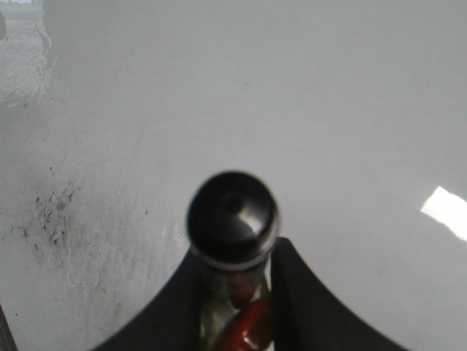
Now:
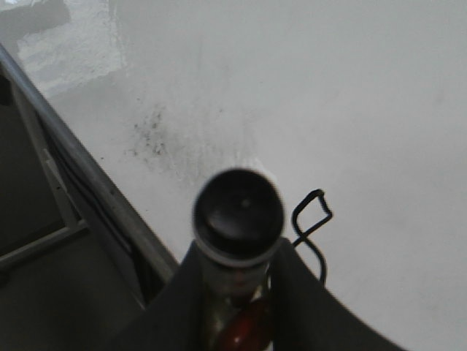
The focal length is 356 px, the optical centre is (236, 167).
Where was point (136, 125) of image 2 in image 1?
[37, 198]
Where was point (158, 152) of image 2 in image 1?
[55, 241]
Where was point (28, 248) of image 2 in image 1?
out of view
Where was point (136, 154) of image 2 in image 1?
[25, 235]
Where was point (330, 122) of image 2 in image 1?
hidden
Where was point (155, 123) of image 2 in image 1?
[63, 204]
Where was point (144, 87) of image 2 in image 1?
[63, 156]
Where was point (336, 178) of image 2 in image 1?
hidden
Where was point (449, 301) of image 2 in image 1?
out of view
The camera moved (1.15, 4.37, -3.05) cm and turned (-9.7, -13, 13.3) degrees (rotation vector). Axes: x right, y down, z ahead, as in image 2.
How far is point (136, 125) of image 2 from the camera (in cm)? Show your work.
In image 1: (37, 198)
Lens distortion: small
With the camera's turn undone = (37, 198) rotated by (9.7, 13, -13.3) degrees = (138, 170)
Disparity in y = 170 - 125 = 45 px
Pixels from centre = 170 - 167 = 3 px
Depth = (focal length · move down - pixels from centre · move ahead) / disparity = (356 · 4.37 - 3 · (-3.05)) / 45 = (1555.72 - (-9.15)) / 45 = 1564.87 / 45 = 34.8 cm
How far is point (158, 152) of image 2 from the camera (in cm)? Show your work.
In image 1: (55, 241)
Lens distortion: small
With the camera's turn undone = (55, 241) rotated by (9.7, 13, -13.3) degrees = (163, 203)
Disparity in y = 203 - 152 = 51 px
Pixels from centre = 203 - 167 = 36 px
Depth = (focal length · move down - pixels from centre · move ahead) / disparity = (356 · 4.37 - 36 · (-3.05)) / 51 = (1555.72 - (-109.8)) / 51 = 1665.52 / 51 = 32.7 cm
